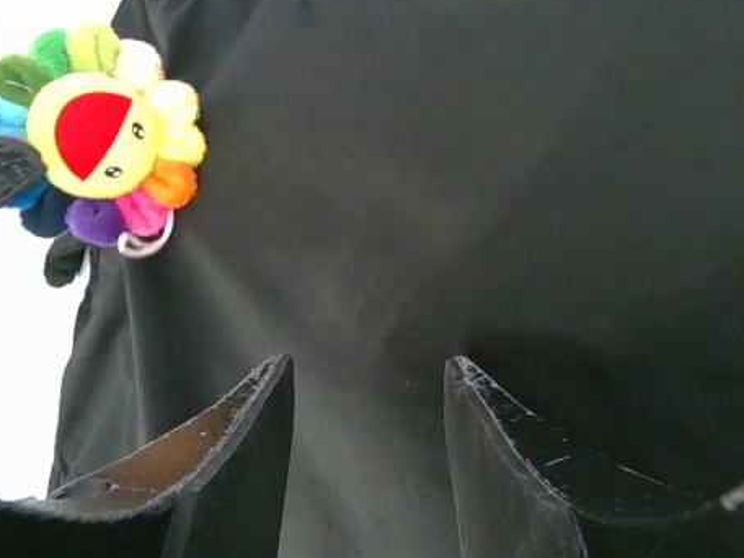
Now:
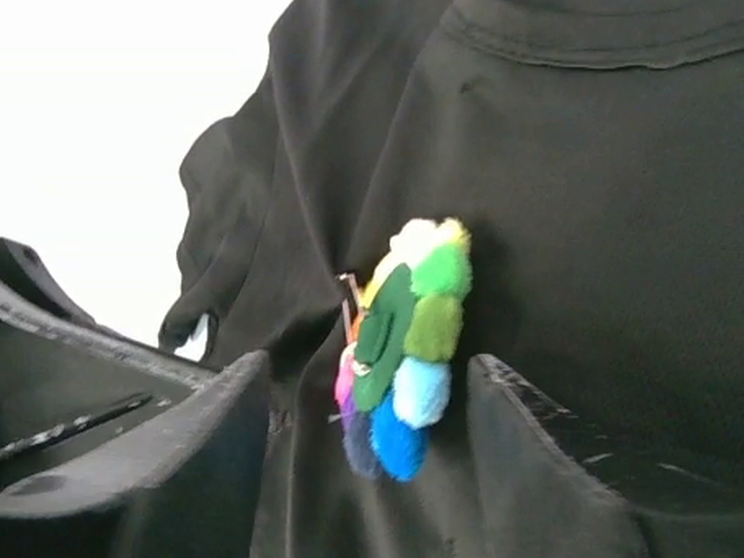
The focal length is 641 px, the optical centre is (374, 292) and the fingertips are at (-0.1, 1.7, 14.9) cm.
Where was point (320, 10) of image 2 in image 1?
out of view
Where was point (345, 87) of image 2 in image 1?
[189, 1]
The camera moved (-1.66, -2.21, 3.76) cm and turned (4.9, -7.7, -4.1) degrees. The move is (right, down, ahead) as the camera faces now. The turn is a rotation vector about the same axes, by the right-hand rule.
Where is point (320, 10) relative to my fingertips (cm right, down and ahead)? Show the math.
In image 1: out of view, so can't triangulate
Depth: about 25.8 cm
Right of the camera: about -2.2 cm
Down from the camera: about -11.5 cm
From the fingertips = (right, down, depth) - fingertips = (-2.2, -11.5, 25.8) - (-0.1, 1.7, 14.9) = (-2.1, -13.2, 10.9) cm
Between the fingers? no
